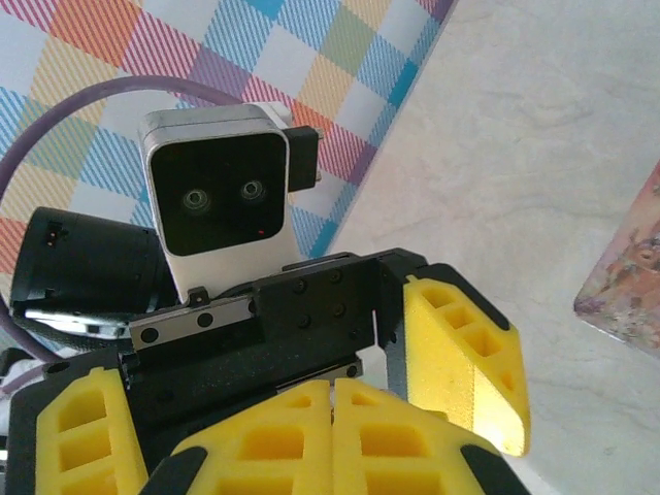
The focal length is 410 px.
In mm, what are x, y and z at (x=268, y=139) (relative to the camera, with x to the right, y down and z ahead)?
(-18, -34, 127)

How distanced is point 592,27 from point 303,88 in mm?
423

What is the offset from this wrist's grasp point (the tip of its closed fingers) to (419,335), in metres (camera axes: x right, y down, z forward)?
(0.034, -0.003, 0.059)

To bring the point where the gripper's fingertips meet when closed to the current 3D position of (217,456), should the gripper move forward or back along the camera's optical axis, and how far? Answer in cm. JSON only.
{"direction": "back", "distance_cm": 3.1}

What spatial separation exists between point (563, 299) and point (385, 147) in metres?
0.414

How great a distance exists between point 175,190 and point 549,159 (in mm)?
485

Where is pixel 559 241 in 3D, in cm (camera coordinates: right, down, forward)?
(26.2, -0.8, 45.0)

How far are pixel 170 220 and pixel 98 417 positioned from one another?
6.2 cm

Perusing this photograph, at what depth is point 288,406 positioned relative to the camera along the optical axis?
0.078 metres

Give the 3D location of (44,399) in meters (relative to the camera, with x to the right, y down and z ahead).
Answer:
(-0.074, 0.040, 0.106)

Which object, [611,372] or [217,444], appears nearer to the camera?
[217,444]

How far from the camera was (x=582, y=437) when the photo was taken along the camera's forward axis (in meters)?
0.383

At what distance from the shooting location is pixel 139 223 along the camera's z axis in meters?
0.662

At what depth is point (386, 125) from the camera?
2.673 ft

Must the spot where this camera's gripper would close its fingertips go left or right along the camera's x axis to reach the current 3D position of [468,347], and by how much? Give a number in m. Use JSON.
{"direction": "right", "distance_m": 0.045}

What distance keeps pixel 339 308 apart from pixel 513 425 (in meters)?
0.076

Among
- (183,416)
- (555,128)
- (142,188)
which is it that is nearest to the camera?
(183,416)

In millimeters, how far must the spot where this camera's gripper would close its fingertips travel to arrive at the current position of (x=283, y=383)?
79

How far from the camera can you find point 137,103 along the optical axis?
0.597 meters

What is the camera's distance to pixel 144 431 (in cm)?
14.4

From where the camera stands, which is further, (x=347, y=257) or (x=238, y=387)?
(x=347, y=257)

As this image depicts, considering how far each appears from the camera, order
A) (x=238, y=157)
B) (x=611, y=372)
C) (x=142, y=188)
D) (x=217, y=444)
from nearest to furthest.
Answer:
(x=217, y=444)
(x=238, y=157)
(x=611, y=372)
(x=142, y=188)

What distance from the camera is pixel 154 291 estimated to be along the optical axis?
0.201m

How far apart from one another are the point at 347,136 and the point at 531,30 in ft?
1.129

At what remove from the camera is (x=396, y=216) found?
0.664m

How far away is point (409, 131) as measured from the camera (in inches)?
27.37

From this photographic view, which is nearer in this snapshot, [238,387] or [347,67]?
[238,387]
